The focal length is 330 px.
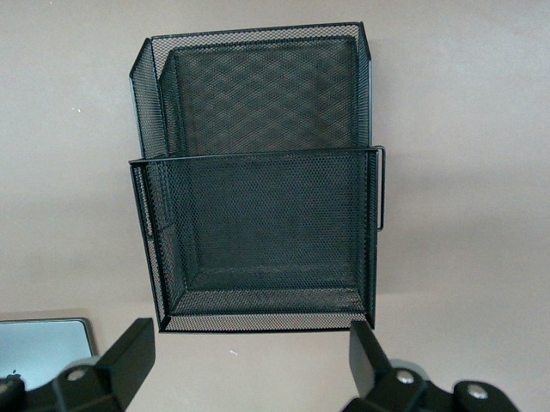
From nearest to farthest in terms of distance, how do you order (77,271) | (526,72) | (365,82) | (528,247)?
(365,82) → (526,72) → (528,247) → (77,271)

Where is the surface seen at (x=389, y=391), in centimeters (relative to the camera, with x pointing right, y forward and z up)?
(3.3, 9.8, -5.5)

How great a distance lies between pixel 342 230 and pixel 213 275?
0.206 metres

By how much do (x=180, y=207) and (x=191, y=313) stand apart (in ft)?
0.478

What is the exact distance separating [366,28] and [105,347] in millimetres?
650

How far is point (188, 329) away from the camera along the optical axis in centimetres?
39.0

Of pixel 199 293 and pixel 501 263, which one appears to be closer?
pixel 199 293

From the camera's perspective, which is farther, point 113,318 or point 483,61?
point 113,318

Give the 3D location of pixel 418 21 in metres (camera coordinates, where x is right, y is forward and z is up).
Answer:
(0.182, 0.422, 0.238)

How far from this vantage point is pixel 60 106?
1.567 feet

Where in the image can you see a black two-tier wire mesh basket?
(258, 172)

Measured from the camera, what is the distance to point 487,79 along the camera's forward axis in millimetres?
433

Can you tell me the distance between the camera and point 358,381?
0.132 metres

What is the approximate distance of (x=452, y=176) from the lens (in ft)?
1.532

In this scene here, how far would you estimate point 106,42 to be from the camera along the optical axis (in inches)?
17.81

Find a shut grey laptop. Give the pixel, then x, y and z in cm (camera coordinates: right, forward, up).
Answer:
(43, 348), at (-41.2, 58.0, -25.0)

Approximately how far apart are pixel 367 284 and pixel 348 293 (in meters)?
0.068

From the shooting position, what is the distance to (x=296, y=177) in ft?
1.553

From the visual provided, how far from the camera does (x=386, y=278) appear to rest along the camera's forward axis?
511 mm
